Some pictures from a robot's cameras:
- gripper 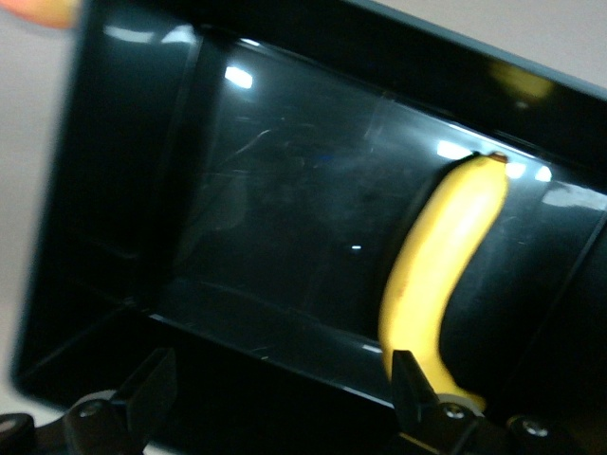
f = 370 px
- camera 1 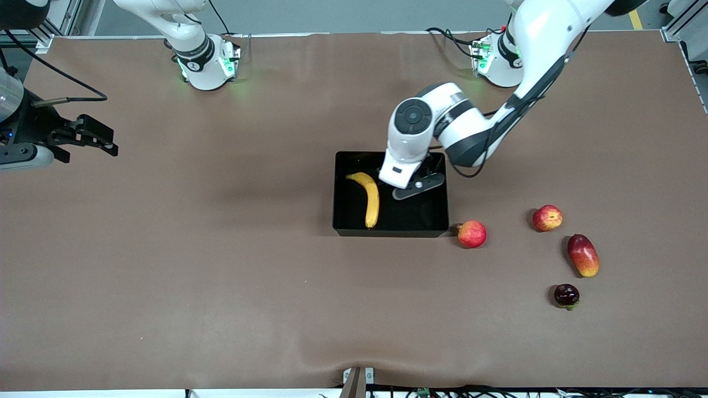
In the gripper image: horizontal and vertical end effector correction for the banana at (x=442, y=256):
9.4 cm right, 4.2 cm up
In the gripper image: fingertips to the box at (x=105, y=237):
14.5 cm
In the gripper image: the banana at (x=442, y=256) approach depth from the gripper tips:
6.5 cm
